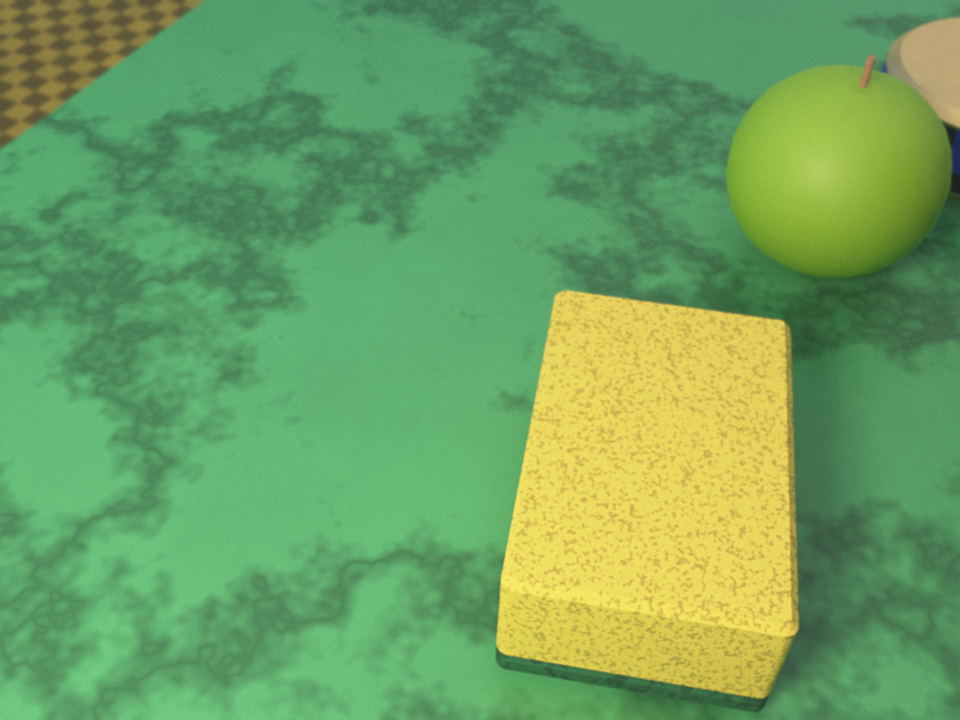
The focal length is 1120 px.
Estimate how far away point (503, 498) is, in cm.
31.6
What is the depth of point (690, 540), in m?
0.26
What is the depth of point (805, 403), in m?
0.34
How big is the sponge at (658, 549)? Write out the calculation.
Physical span ≈ 10.7 cm
Edges: (634, 691), (700, 309)
Apparent span = √((700 − 634)² + (691 − 309)²) = 388 px
